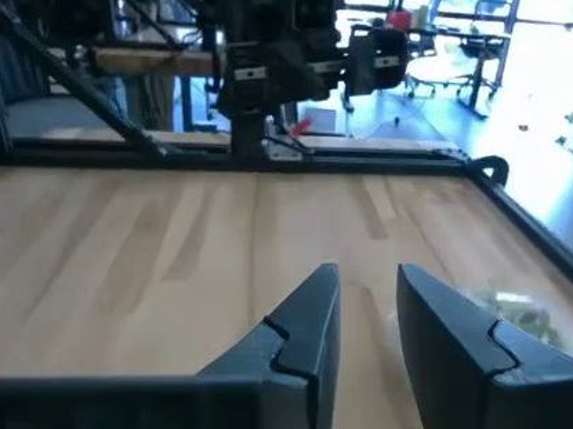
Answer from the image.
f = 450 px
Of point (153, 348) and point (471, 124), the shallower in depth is point (153, 348).
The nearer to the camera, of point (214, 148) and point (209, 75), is point (214, 148).
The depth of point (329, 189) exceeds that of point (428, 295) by 0.584 m.
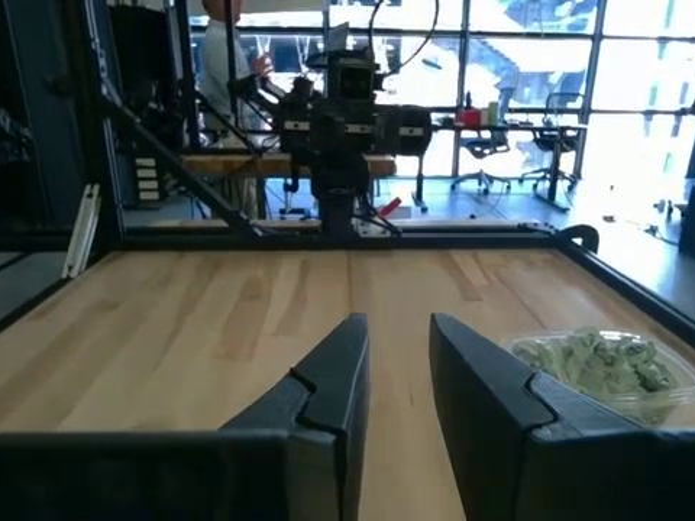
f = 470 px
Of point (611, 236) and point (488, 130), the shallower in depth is point (611, 236).
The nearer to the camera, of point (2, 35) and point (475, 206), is point (2, 35).
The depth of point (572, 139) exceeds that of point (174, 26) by 1.852 m.
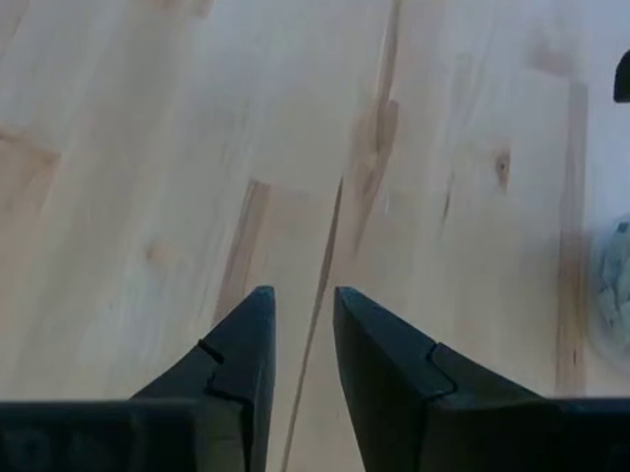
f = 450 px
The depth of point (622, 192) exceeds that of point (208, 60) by 0.035 m.
